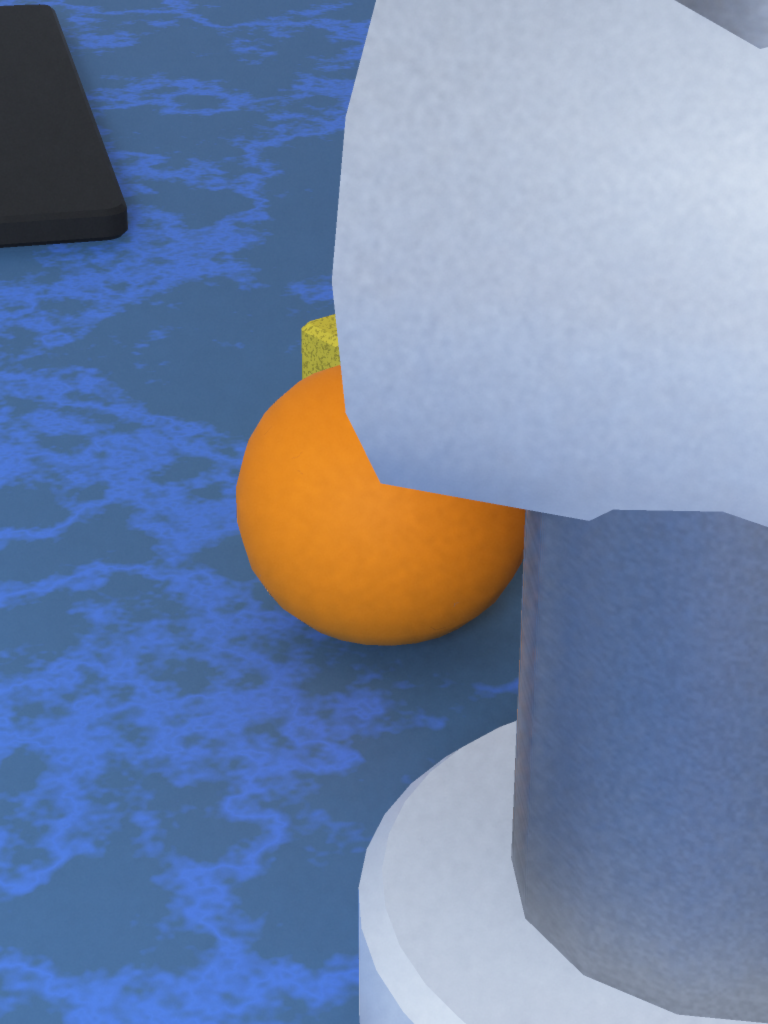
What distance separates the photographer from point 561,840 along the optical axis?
12.45 inches

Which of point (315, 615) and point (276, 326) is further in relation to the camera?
point (276, 326)

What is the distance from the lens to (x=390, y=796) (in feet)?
1.391

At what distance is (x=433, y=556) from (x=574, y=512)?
0.520 ft

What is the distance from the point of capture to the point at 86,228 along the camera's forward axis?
28.87 inches

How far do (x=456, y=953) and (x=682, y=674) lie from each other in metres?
0.069

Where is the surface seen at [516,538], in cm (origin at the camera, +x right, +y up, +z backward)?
(3.0, -0.6, -46.0)

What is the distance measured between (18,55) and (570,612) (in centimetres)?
70.4

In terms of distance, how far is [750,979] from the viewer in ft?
1.006

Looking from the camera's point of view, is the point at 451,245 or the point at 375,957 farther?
the point at 375,957

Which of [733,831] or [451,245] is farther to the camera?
[733,831]

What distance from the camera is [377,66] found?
10.30 inches

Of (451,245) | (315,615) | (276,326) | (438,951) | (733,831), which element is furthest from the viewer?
(276,326)

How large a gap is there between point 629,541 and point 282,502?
17.6 centimetres

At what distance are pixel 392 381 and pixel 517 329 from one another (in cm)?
2.2

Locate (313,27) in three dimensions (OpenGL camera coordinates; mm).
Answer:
(-37, 251, -1036)

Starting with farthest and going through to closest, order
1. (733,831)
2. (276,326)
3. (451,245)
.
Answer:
(276,326) → (733,831) → (451,245)

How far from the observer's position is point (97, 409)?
60.3cm

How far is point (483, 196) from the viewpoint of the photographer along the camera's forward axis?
0.842 ft

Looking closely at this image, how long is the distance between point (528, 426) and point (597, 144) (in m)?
0.040

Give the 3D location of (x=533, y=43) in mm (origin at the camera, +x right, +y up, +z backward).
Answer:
(19, 60, -256)

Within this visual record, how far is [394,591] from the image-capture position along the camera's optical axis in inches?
17.59

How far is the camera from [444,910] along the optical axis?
334 mm
